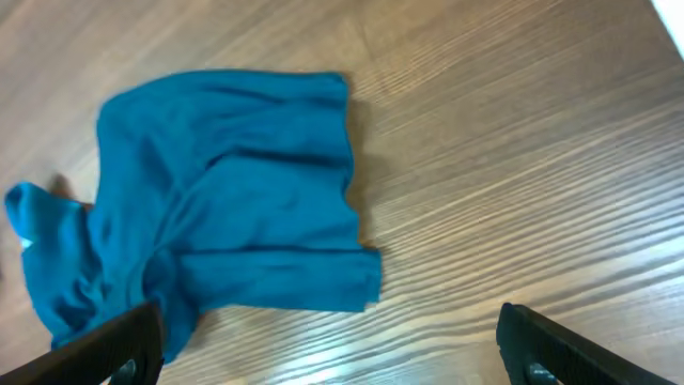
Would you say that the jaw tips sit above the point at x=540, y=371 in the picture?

Yes.

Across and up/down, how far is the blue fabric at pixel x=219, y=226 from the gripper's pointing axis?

Go 14.4 centimeters to the left and 13.8 centimeters down.

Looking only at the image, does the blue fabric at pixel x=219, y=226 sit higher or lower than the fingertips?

In the image, the blue fabric at pixel x=219, y=226 appears higher than the fingertips.

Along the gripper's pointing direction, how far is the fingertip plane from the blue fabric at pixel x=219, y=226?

28.6 centimeters or so.

